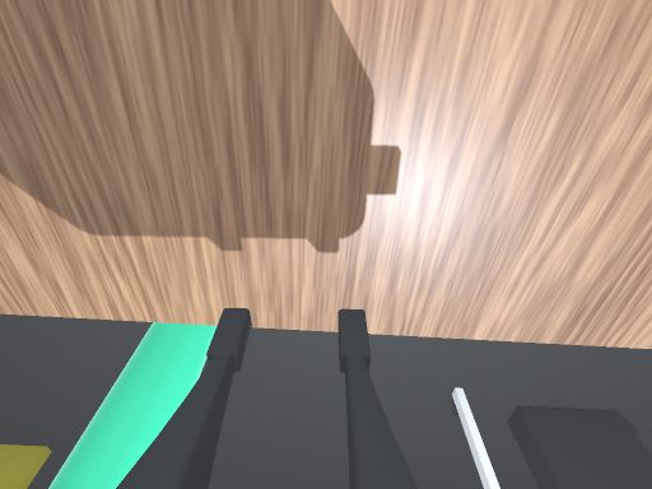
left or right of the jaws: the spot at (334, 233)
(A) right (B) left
A
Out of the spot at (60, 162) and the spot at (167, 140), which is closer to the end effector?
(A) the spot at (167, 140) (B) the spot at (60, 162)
A
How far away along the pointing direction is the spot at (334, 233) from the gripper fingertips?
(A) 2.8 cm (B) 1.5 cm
A
